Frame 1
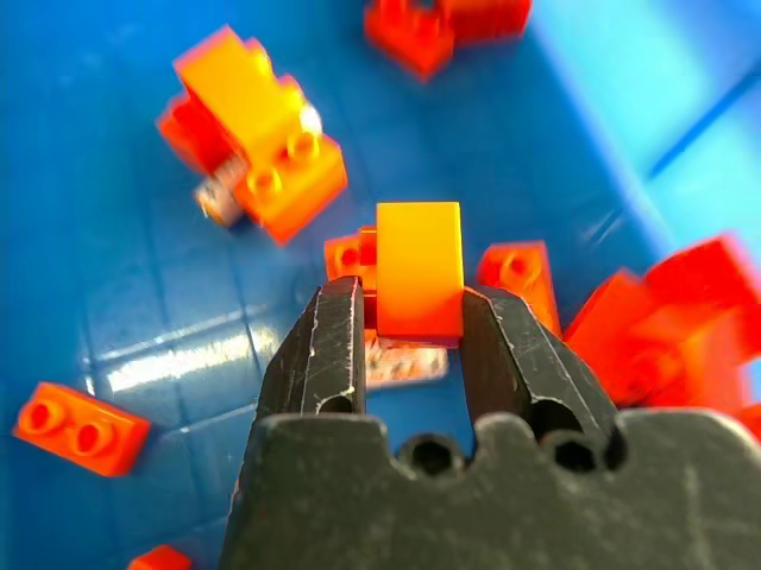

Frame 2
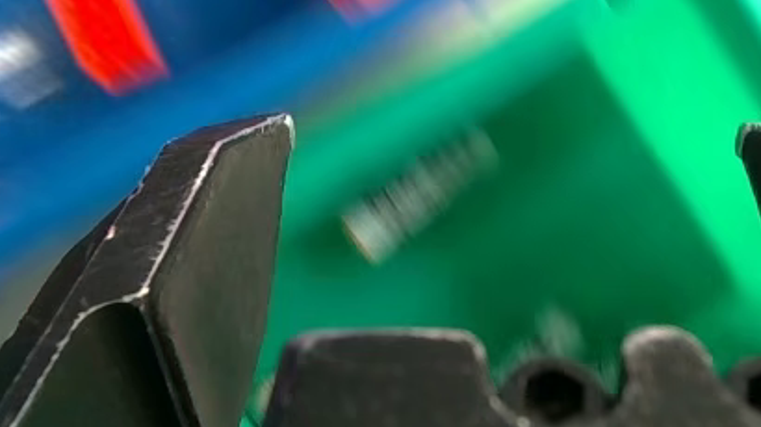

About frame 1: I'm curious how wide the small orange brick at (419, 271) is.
1.9 centimeters

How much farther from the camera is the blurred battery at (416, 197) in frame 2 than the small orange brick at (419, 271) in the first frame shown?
8.8 centimeters

